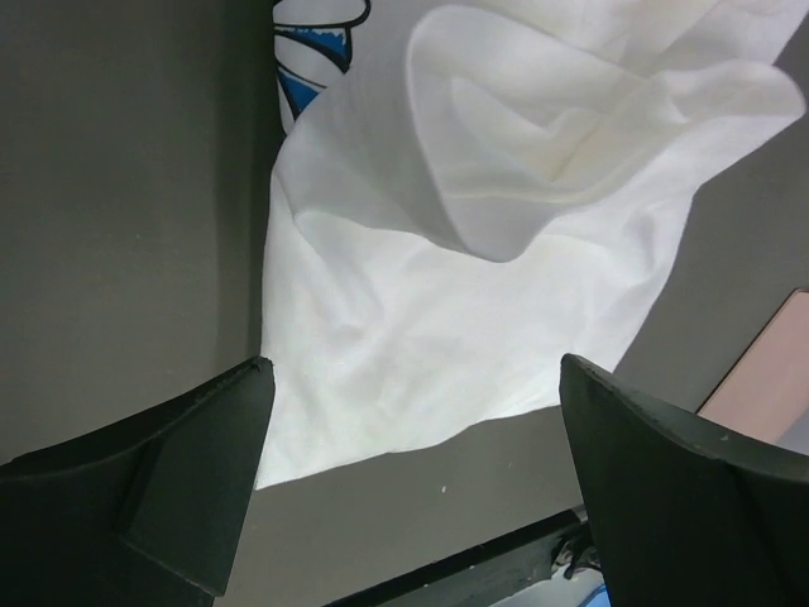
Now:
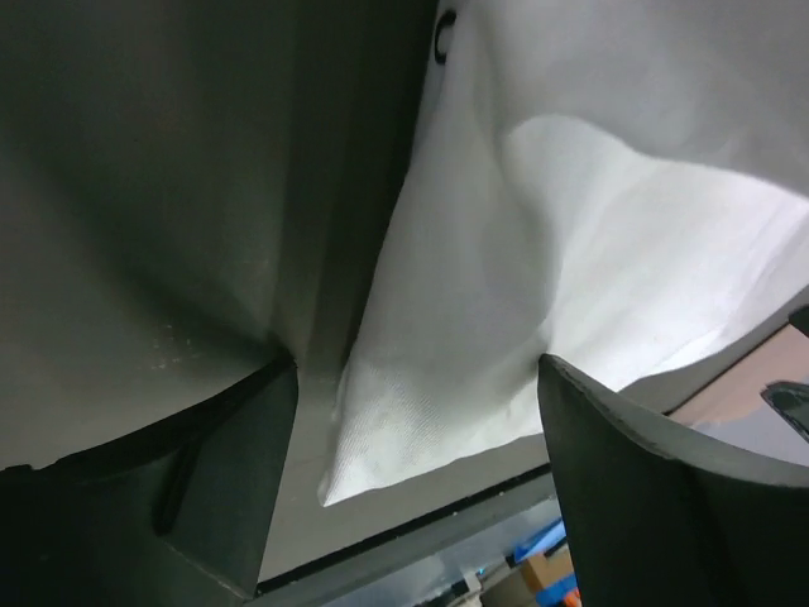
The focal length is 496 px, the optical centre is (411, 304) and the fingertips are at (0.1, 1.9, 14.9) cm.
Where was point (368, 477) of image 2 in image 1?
[286, 463]
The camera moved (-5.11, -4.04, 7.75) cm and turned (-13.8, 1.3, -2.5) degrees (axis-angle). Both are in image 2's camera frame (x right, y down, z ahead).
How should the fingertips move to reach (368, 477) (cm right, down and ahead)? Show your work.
Same point in image 1: (286, 463)
Lens distortion: small
Corrected for the turn = (286, 463) rotated by (13.8, -1.3, 2.5) degrees = (276, 334)
Parallax in y = 334 - 477 = -143 px
Pixels from centre = 334 - 304 = 30 px
Depth = (focal length * move down - pixels from centre * move ahead) / parallax = (496 * (-4.04) - 30 * 7.75) / (-143) = (-2003.84 - 232.5) / (-143) = -2236.34 / (-143) = 15.6 cm
Right of the camera = (x - centre x) * depth / focal length = (368 - 411) * 15.6 / 496 = -1.4 cm
Down from the camera = (y - centre y) * depth / focal length = (477 - 304) * 15.6 / 496 = 5.4 cm
Offset = (right, down, depth) - fingertips = (-1.4, 5.4, 15.6) - (0.1, 1.9, 14.9) = (-1.5, 3.5, 0.7) cm
Between the fingers? no
